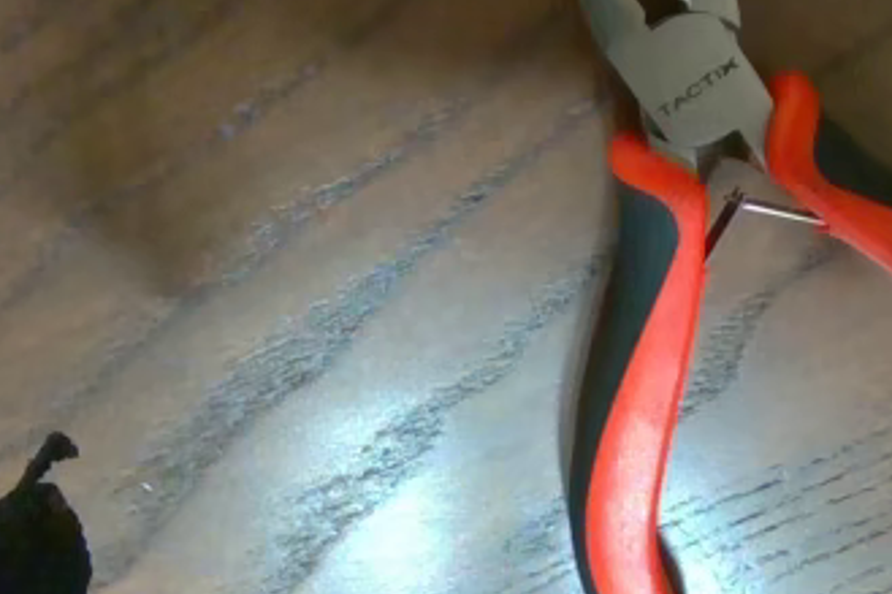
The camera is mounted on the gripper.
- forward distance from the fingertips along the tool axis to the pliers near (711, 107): 0.026 m
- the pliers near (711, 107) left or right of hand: right
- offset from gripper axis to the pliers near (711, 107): 0.025 m to the right, 0.042 m up
